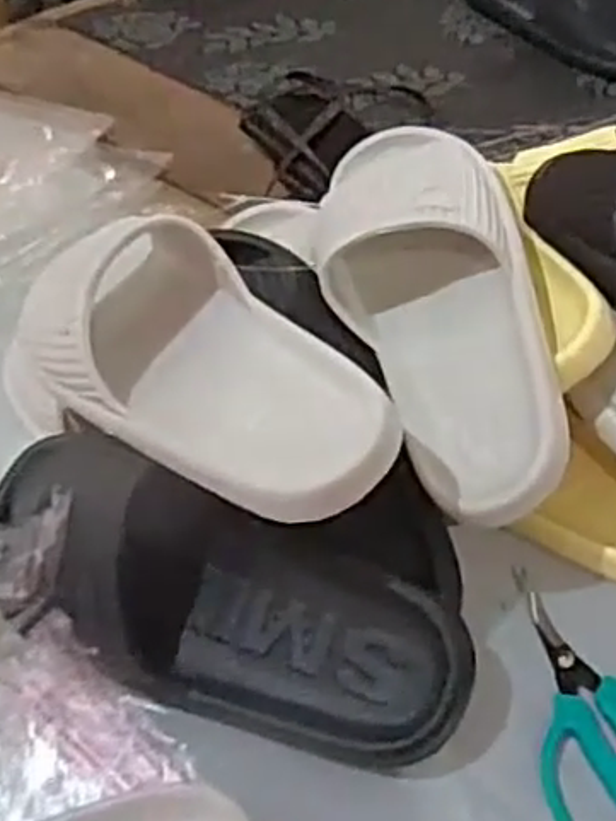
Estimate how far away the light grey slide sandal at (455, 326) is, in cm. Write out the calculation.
Edge pixels: (365, 142), (544, 502)
Real size: about 22.3 cm
Size in pixels = sqrt((544 - 365)^2 + (502 - 142)^2) = 402 px
Focal length: about 1040 px
Distance from the camera = focal length * real size / size in pixels = 1040 * 22.3 / 402 = 57.7 cm
